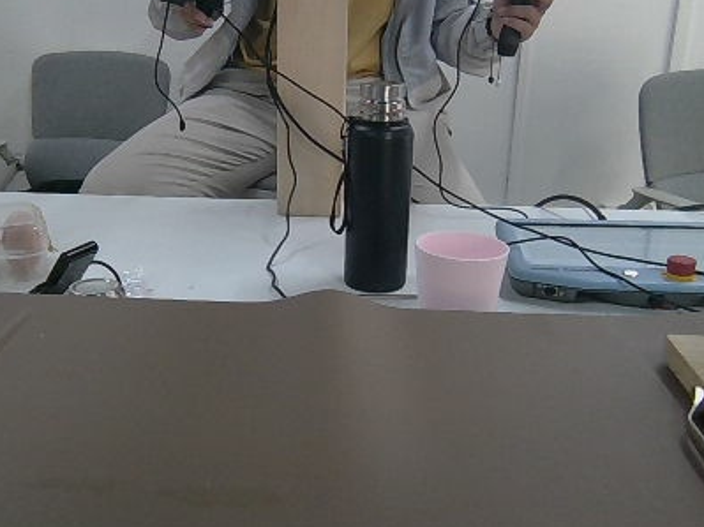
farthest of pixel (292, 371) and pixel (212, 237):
pixel (212, 237)
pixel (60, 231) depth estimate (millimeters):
1094
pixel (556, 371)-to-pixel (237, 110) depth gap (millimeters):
983
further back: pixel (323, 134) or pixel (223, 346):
pixel (323, 134)
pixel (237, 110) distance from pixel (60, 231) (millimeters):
500
